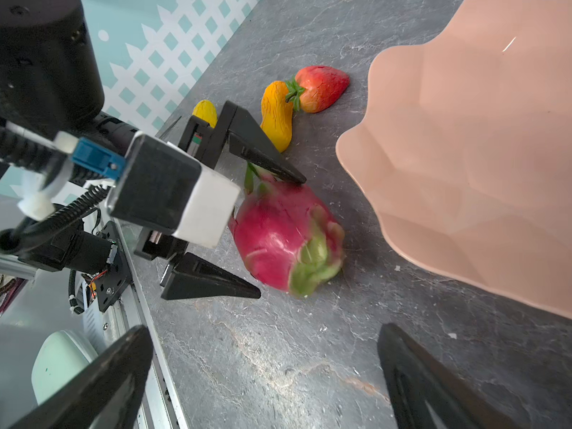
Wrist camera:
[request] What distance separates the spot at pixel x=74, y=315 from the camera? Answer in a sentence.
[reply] The camera is separated from the spot at pixel x=74, y=315 by 41.4 centimetres.
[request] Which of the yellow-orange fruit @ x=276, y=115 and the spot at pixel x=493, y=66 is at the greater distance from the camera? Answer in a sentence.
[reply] Checking the yellow-orange fruit @ x=276, y=115 against the spot at pixel x=493, y=66, the farther from the camera turns out to be the yellow-orange fruit @ x=276, y=115.
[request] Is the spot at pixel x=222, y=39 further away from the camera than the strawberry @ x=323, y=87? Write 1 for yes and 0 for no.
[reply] 1
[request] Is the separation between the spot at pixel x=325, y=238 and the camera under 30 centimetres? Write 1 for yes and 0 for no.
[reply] 1
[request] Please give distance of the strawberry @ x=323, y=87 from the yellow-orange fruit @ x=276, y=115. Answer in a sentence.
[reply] distance from the strawberry @ x=323, y=87 to the yellow-orange fruit @ x=276, y=115 is roughly 6.7 centimetres
